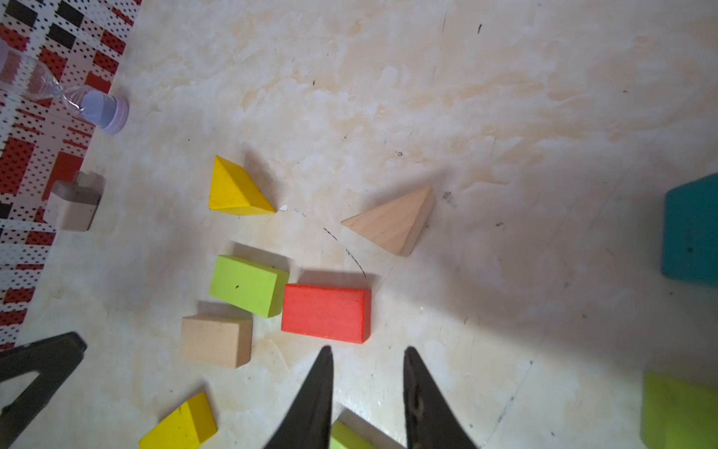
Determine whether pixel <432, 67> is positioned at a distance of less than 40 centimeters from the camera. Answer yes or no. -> Yes
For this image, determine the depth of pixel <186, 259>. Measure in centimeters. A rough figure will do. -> Along the camera's viewing axis, pixel <186, 259> is 23 centimeters out.
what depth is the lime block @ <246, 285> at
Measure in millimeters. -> The lime block @ <246, 285> sits 186 millimeters from the camera.
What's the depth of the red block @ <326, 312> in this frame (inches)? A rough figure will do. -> The range from the camera to the red block @ <326, 312> is 6 inches.
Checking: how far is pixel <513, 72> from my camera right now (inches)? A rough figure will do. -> Pixel <513, 72> lies at roughly 6 inches from the camera.
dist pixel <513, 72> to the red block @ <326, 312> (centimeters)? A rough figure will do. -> Pixel <513, 72> and the red block @ <326, 312> are 19 centimeters apart.
